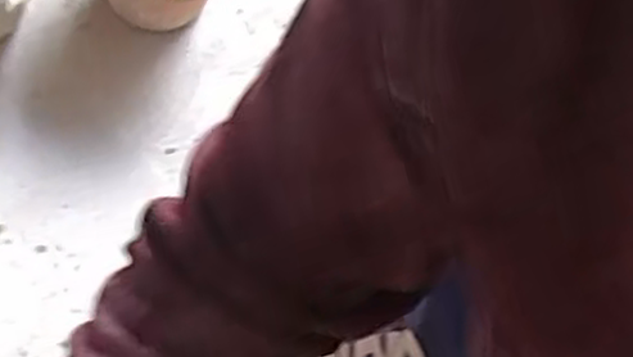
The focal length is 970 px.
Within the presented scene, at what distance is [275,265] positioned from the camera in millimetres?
329

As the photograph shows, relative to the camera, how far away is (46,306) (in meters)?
1.30

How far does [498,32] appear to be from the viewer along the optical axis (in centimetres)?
24.8

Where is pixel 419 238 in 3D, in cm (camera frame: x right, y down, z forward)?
(3.0, 1.8, 29.8)

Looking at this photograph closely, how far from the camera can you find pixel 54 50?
4.627ft

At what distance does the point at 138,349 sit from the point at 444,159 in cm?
13.4

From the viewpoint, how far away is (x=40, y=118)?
1386mm

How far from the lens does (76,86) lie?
55.95 inches

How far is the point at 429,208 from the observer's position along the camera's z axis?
0.29 metres

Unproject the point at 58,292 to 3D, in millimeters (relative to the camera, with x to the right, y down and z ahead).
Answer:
(-356, 158, 1310)

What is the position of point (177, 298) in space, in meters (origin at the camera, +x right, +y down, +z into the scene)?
(-0.049, 0.043, 0.342)

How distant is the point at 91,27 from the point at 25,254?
0.37m

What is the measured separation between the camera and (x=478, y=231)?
0.29m

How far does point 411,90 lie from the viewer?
26.7cm
